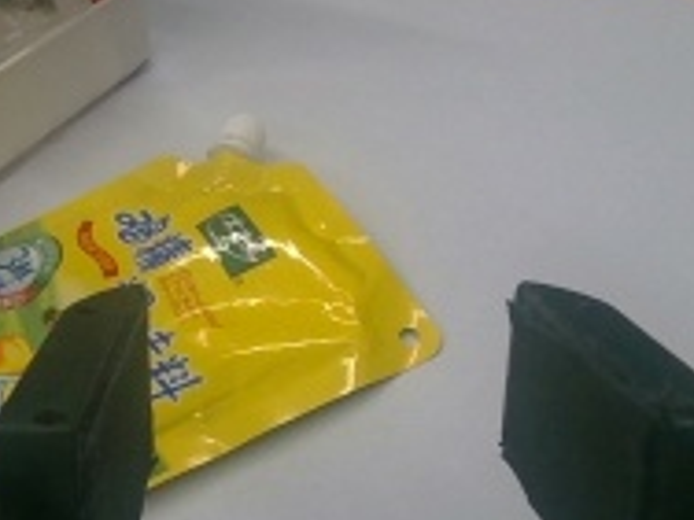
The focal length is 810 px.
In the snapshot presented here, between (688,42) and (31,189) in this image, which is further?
(688,42)

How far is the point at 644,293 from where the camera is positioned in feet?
0.941

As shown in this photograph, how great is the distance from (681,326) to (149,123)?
253 millimetres

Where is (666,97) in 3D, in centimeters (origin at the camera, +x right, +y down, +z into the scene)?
(13.6, -6.9, 36.3)

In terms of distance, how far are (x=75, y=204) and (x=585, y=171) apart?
0.209 meters

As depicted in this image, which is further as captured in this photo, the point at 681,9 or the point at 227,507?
the point at 681,9

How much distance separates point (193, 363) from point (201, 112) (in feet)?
0.562

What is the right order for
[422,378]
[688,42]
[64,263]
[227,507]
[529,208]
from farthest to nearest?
[688,42], [529,208], [64,263], [422,378], [227,507]

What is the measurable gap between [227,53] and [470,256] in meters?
0.198

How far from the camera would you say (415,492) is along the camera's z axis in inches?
9.44

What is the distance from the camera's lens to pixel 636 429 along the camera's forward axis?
2.85 inches

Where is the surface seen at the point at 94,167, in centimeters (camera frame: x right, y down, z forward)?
(-11.9, -4.3, 36.9)

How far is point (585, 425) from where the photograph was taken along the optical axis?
82 millimetres

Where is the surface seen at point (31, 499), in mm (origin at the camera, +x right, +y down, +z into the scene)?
(-28, 21, 68)

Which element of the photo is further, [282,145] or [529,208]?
[282,145]

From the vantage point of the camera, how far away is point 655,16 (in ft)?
1.348

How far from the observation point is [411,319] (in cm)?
28.2

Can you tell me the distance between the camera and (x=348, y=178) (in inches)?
13.61

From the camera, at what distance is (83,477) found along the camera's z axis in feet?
0.224

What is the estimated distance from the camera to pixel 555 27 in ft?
1.352

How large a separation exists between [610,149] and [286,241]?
0.143m

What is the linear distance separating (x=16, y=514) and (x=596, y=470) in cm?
5.4

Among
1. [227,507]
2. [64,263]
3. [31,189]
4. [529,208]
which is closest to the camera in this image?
[227,507]
